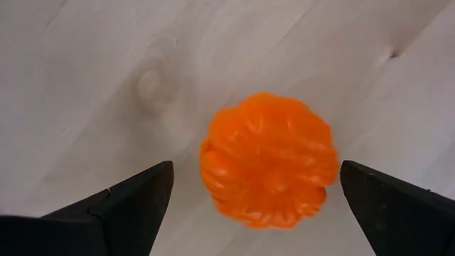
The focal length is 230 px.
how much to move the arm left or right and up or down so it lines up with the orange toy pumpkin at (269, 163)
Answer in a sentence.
0.4 centimeters to the right and 1.8 centimeters up should do it.
